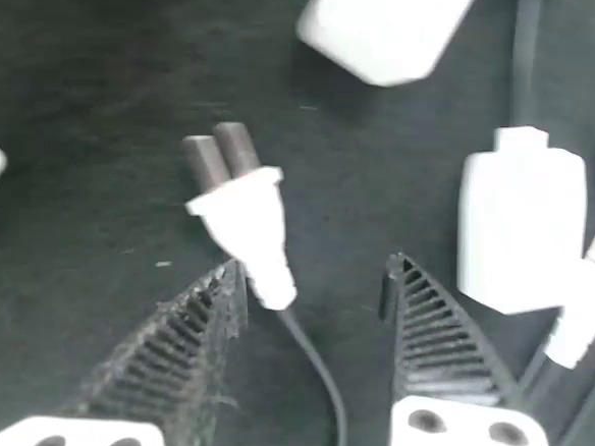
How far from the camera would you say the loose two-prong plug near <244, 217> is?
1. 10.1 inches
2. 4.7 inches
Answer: 2
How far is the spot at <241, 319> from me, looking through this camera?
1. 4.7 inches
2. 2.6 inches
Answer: 1
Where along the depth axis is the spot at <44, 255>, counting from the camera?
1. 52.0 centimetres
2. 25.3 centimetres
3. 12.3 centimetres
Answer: 3
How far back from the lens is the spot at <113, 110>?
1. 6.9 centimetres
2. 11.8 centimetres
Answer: 2
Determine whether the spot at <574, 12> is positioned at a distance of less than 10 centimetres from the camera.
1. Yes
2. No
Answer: 2
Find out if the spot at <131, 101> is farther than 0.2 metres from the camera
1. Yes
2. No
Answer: 2
